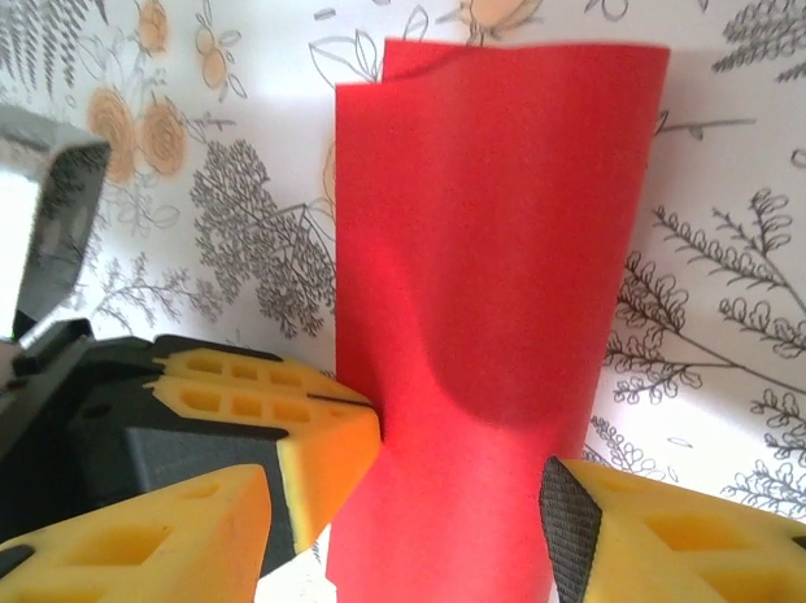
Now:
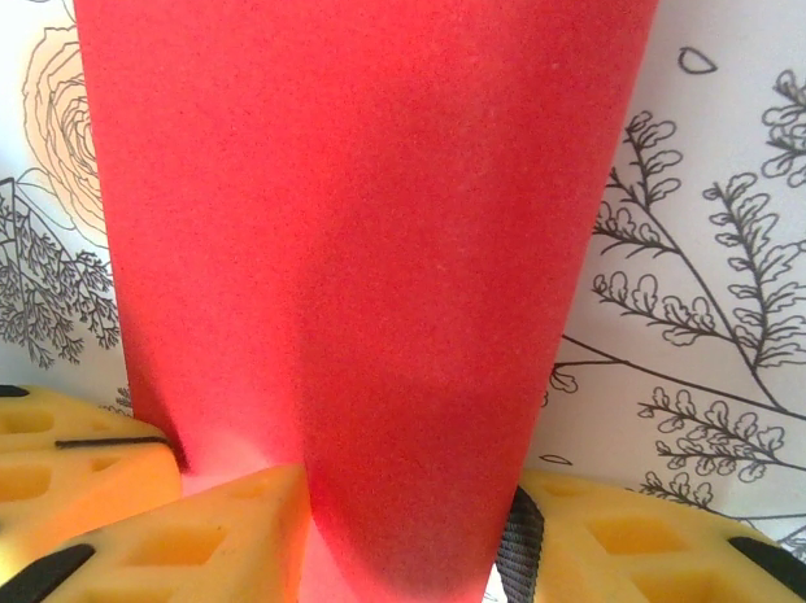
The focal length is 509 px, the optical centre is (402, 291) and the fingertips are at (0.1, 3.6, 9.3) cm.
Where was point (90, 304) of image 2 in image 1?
[334, 294]
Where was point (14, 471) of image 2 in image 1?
[287, 406]
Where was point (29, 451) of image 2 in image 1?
[292, 396]
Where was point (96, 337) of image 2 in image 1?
[334, 319]
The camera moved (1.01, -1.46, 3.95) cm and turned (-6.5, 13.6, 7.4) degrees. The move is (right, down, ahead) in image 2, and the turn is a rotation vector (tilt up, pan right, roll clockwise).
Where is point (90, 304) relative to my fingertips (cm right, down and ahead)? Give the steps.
In image 1: (334, 294)
Lens distortion: small
With the camera's turn undone = (334, 294) rotated by (6.5, -13.6, -7.4) degrees = (201, 252)
Shift in x = 201 - 90 = 111 px
Pixels from centre = 201 - 402 = -201 px
Depth = (focal length · move right - pixels from centre · move ahead) / shift = (509 · 1.01 - (-201) · 3.95) / 111 = (514.09 - (-793.95)) / 111 = 1308.04 / 111 = 11.8 cm
Right of the camera = (x - centre x) · depth / focal length = (90 - 402) · 11.8 / 509 = -7.2 cm
Down from the camera = (y - centre y) · depth / focal length = (304 - 291) · 11.8 / 509 = 0.3 cm
Offset = (right, down, depth) - fingertips = (-7.2, 0.3, 11.8) - (0.1, 3.6, 9.3) = (-7.3, -3.3, 2.5) cm
Between the fingers? no
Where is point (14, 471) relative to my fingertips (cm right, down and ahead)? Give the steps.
In image 1: (287, 406)
Lens distortion: small
With the camera's turn undone = (287, 406) rotated by (6.5, -13.6, -7.4) degrees = (168, 376)
Shift in x = 168 - 14 = 154 px
Pixels from centre = 168 - 402 = -234 px
Depth = (focal length · move right - pixels from centre · move ahead) / shift = (509 · 1.01 - (-234) · 3.95) / 154 = (514.09 - (-924.3)) / 154 = 1438.39 / 154 = 9.3 cm
Right of the camera = (x - centre x) · depth / focal length = (14 - 402) · 9.3 / 509 = -7.1 cm
Down from the camera = (y - centre y) · depth / focal length = (471 - 291) · 9.3 / 509 = 3.3 cm
Offset = (right, down, depth) - fingertips = (-7.1, 3.3, 9.3) - (0.1, 3.6, 9.3) = (-7.2, -0.3, 0.0) cm
Between the fingers? no
